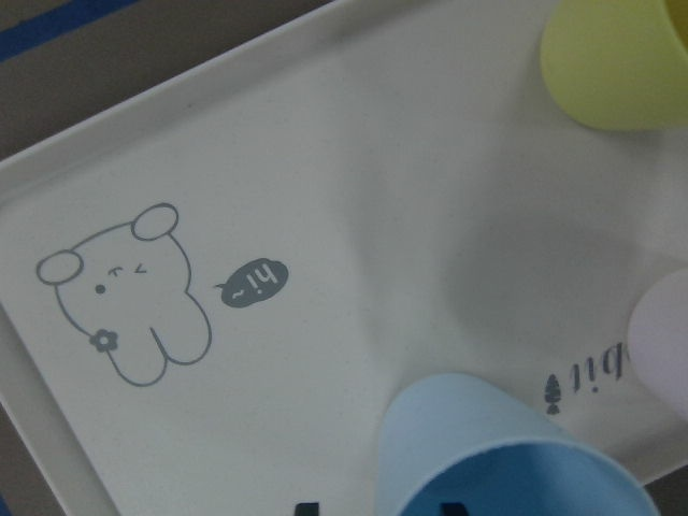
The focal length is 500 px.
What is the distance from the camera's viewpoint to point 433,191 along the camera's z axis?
198 millimetres

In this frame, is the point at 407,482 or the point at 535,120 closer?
the point at 407,482

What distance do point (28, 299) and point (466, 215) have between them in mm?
174

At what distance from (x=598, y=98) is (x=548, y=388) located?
0.378 feet

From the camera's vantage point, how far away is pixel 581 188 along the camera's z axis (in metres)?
0.200

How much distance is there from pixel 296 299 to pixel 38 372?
0.348 ft

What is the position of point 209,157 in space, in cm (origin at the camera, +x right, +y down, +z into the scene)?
(-5.2, -4.0, 19.2)

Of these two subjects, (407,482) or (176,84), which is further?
(176,84)

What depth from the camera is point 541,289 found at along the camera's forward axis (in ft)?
0.668

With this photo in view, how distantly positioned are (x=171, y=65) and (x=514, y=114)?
13.4 centimetres

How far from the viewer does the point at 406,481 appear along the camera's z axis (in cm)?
13.6

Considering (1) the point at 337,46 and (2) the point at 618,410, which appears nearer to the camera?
(1) the point at 337,46

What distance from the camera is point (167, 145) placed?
19.1cm

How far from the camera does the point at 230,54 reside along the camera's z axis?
0.590 ft

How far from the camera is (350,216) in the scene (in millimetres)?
197

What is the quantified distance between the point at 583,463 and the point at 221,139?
0.169m

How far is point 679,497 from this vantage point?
8.58 inches

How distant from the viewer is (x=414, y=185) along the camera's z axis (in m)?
0.197

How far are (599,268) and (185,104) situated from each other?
176 millimetres

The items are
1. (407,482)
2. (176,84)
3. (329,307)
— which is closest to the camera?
(407,482)

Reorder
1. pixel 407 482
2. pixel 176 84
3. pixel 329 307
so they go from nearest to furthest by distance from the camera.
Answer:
pixel 407 482 < pixel 176 84 < pixel 329 307

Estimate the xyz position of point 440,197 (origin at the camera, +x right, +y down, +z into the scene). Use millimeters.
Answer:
(38, -25, 198)

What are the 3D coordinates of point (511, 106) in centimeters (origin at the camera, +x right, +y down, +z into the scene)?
(6.5, -6.0, 19.6)
